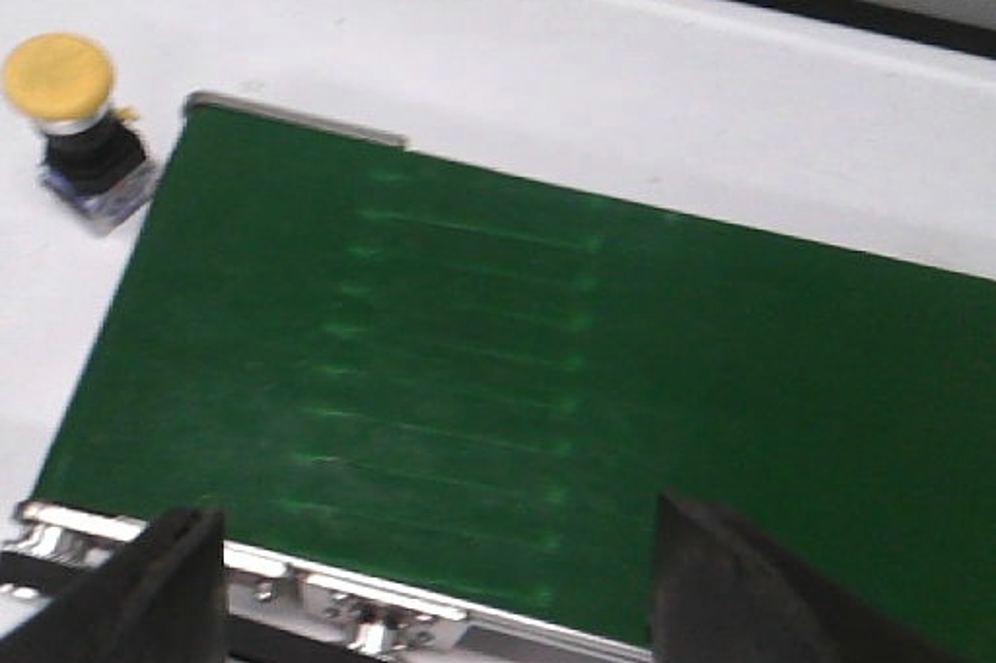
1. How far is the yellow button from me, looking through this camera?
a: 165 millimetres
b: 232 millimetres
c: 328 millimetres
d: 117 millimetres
c: 328 millimetres
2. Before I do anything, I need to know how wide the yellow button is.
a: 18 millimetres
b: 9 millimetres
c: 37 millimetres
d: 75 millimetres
c: 37 millimetres
